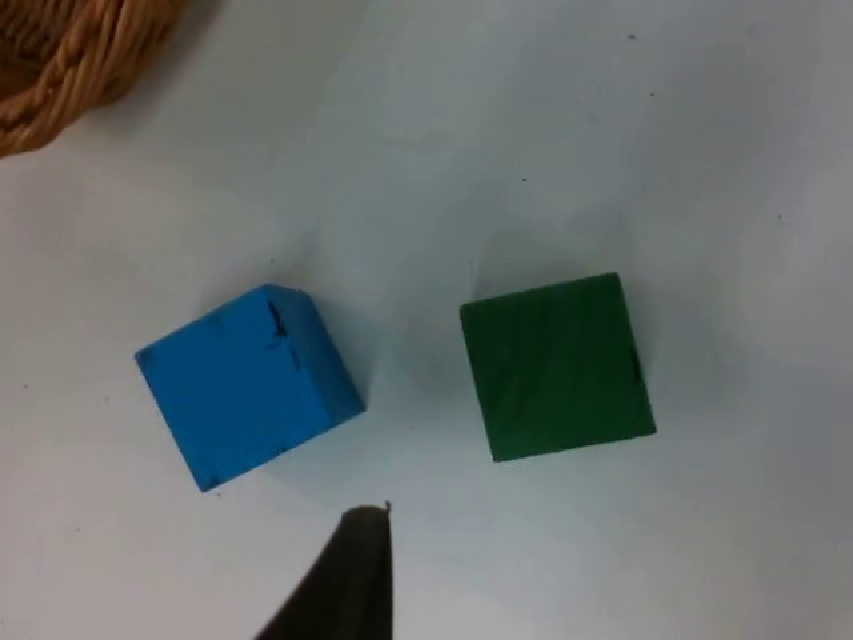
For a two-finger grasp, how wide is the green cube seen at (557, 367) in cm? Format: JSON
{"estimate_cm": 4.8}
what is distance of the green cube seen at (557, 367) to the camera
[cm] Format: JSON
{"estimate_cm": 23.9}
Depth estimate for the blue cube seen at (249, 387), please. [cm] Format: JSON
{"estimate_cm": 25.3}
